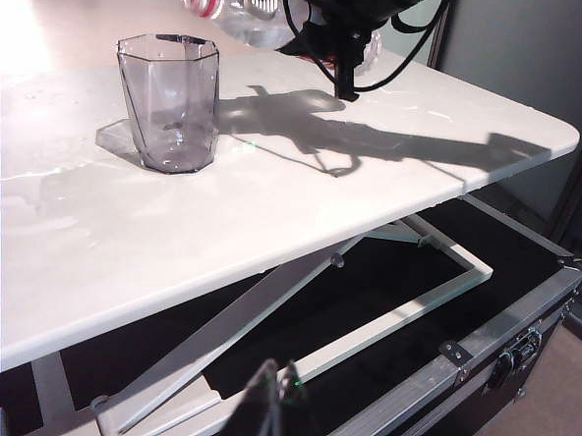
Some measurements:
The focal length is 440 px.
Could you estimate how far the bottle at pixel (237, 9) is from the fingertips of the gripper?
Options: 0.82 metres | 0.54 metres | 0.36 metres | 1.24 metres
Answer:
0.36 metres
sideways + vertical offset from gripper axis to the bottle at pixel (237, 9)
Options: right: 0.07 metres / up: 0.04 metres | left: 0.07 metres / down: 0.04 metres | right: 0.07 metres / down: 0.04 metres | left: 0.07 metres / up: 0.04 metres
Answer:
left: 0.07 metres / up: 0.04 metres
